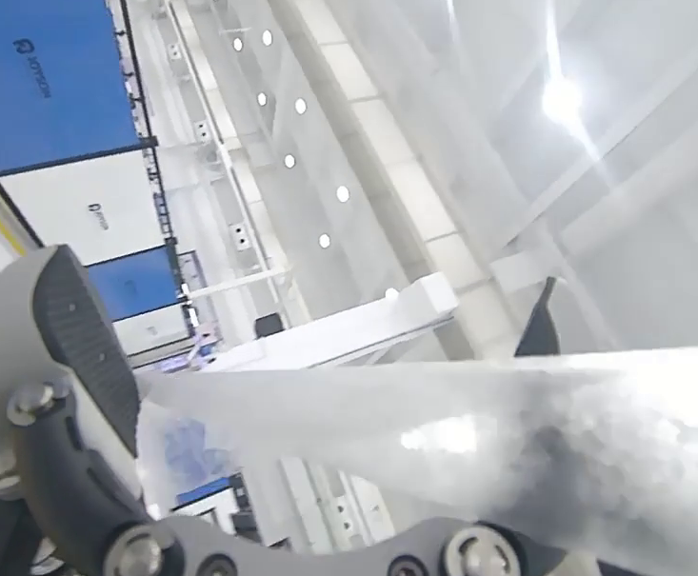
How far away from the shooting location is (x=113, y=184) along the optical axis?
9.932ft

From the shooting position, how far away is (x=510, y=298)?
5537 mm

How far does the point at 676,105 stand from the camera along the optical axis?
12.236ft

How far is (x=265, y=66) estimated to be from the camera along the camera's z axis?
7297 millimetres

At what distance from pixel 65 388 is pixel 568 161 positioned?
5120 mm

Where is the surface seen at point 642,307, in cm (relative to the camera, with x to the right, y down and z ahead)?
(279.4, 19.0, 450.5)

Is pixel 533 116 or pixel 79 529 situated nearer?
pixel 79 529

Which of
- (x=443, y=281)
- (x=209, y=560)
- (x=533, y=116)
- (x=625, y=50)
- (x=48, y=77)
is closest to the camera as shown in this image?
(x=209, y=560)

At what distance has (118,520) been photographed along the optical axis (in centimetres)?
7.0

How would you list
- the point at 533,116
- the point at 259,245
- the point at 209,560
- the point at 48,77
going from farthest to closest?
the point at 259,245
the point at 533,116
the point at 48,77
the point at 209,560

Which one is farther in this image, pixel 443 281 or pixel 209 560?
pixel 443 281

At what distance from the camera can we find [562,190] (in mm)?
4660

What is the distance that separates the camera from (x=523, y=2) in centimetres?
427.0

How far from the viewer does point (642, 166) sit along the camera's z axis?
13.494 feet

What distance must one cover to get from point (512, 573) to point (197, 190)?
705.9 cm

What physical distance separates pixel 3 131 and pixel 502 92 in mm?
4476

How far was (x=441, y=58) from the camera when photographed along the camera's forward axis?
5.201m

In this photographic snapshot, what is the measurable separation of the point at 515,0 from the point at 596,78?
1128 mm

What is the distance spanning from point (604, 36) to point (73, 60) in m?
4.153

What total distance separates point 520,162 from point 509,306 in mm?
1698

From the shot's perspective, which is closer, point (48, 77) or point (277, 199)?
point (48, 77)

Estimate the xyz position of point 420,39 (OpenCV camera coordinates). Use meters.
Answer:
(0.861, -2.975, 5.299)

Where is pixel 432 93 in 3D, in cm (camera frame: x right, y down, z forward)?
(101.4, -234.2, 541.4)
